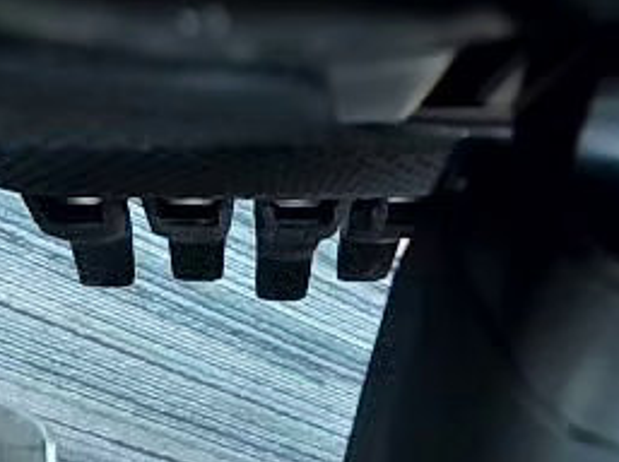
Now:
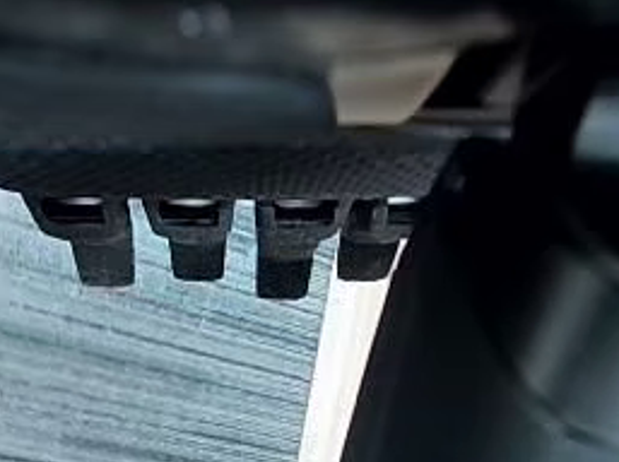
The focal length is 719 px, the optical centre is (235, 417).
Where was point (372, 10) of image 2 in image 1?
on the gripper
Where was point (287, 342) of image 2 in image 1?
out of view
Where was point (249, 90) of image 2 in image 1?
on the gripper
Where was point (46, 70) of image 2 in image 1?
on the gripper
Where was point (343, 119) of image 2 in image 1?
on the gripper
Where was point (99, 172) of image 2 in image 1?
on the gripper
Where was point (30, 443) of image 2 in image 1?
out of view
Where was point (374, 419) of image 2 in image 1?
on the gripper
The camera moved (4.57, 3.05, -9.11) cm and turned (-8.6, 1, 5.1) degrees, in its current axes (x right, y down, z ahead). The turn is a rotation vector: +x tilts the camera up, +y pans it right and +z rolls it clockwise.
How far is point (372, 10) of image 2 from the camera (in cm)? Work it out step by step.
Same point in image 1: it moves with the camera, so can't triangulate
Depth ≈ 4.7 cm
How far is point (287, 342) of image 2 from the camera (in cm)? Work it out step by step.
Same point in image 1: out of view, so can't triangulate
Depth ≈ 69.0 cm
